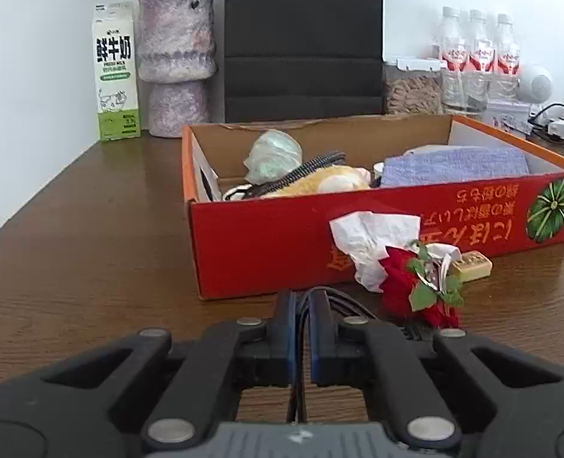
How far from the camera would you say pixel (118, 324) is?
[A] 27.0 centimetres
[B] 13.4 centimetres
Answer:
A
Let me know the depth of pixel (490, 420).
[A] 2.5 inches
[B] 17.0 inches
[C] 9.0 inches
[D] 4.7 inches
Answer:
A
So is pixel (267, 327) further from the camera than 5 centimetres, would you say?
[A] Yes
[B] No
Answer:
A
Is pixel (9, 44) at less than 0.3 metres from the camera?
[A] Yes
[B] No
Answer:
B
